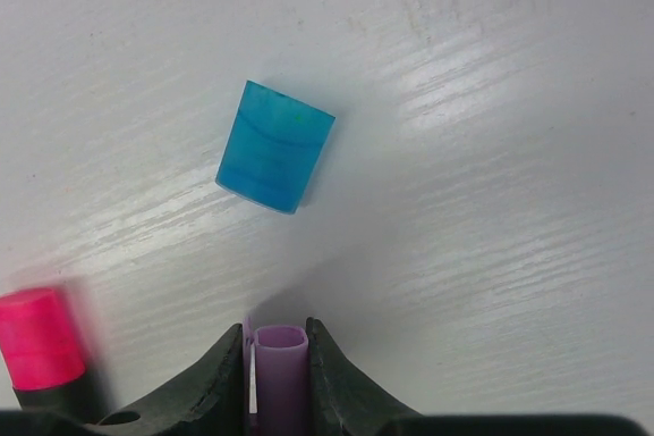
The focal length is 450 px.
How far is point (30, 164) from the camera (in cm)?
14.8
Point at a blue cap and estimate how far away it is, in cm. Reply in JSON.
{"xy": [280, 134], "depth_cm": 12.4}
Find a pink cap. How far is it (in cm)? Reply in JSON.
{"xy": [31, 321], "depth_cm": 14.9}
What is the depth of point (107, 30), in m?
0.13
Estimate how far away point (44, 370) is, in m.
0.15
